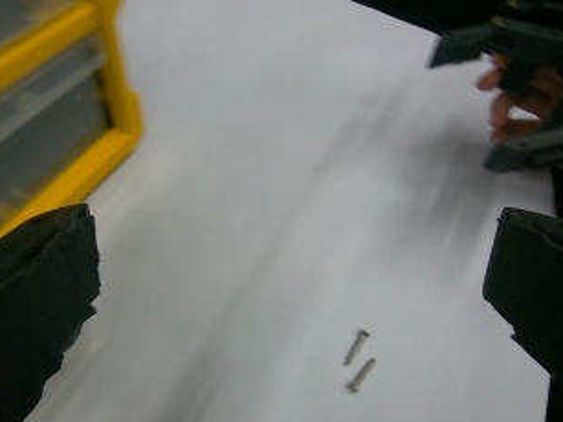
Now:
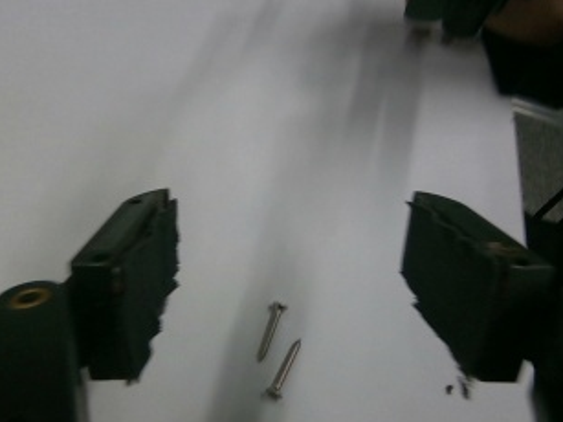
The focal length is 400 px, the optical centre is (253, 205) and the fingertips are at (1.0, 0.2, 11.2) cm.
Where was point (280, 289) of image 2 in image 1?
[365, 322]
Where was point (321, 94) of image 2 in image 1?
[413, 191]
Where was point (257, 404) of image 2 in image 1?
[340, 392]
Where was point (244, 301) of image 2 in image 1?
[335, 324]
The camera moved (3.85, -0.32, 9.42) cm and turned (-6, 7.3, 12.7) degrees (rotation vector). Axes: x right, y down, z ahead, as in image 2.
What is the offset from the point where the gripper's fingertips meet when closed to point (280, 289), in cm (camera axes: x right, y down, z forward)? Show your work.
Same point in image 1: (365, 322)
Lens distortion: small
Corrected for the turn = (365, 322) rotated by (6, -7.3, -12.7) degrees = (327, 255)
Parallax in x = 327 − 280 = 47 px
Pixels from centre = 327 − 253 = 74 px
Depth = (focal length × move right − pixels from centre × move ahead) / parallax = (400 × 3.85 − 74 × 9.42) / 47 = (1540 − 697.08) / 47 = 842.92 / 47 = 17.9 cm
Right of the camera = (x − centre x) × depth / focal length = (280 − 253) × 17.9 / 400 = 1.2 cm
Down from the camera = (y − centre y) × depth / focal length = (289 − 205) × 17.9 / 400 = 3.8 cm
From the fingertips = (right, down, depth) − fingertips = (1.2, 3.8, 17.9) − (1.0, 0.2, 11.2) = (0.2, 3.6, 6.7) cm
Between the fingers? no
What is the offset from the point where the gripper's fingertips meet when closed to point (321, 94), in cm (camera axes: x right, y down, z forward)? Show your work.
Same point in image 1: (413, 191)
Lens distortion: small
Corrected for the turn = (413, 191) rotated by (6, -7.3, -12.7) degrees = (347, 122)
Parallax in y = 122 − 94 = 28 px
Pixels from centre = 122 − 205 = -83 px
Depth = (focal length × move down − pixels from centre × move ahead) / parallax = (400 × (-0.32) − (-83) × 9.42) / 28 = (-128 − (-781.86)) / 28 = 653.86 / 28 = 23.4 cm
Right of the camera = (x − centre x) × depth / focal length = (321 − 253) × 23.4 / 400 = 4.0 cm
Down from the camera = (y − centre y) × depth / focal length = (94 − 205) × 23.4 / 400 = -6.5 cm
From the fingertips = (right, down, depth) − fingertips = (4.0, -6.5, 23.4) − (1.0, 0.2, 11.2) = (3.0, -6.7, 12.2) cm
Between the fingers? no
